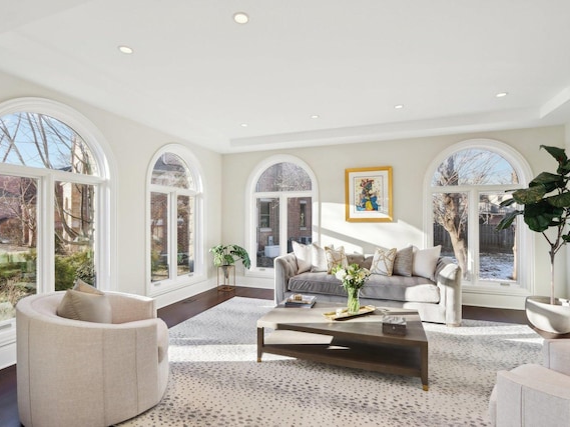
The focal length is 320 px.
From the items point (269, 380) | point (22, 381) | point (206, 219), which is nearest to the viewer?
point (22, 381)

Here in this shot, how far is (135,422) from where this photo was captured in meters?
2.10

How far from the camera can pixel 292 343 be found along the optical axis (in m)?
3.21

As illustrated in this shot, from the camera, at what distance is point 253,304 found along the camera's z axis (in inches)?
193

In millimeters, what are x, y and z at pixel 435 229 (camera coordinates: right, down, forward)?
(2433, 259, 5175)

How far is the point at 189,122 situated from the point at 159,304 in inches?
110

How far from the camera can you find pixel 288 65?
3071 mm

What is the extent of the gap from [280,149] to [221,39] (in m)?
3.40

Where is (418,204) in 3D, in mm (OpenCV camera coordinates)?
(2165, -147, 5192)

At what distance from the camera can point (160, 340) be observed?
239 cm

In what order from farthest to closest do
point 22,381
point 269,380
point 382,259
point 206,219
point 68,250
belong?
point 206,219 → point 382,259 → point 68,250 → point 269,380 → point 22,381

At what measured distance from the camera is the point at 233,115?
4531mm

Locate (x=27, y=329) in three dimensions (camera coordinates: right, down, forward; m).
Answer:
(-1.65, 0.74, 2.02)

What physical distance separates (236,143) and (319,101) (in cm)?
226

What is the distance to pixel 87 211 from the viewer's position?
3.89 m

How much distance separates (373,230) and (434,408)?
3.36 meters

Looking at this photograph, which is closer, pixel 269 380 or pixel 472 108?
pixel 269 380

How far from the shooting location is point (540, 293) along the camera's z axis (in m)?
4.66

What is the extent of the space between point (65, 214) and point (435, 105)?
4.71 meters

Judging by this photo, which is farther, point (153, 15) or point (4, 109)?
point (4, 109)

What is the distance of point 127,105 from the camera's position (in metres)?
3.87

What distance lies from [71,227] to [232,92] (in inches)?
96.8
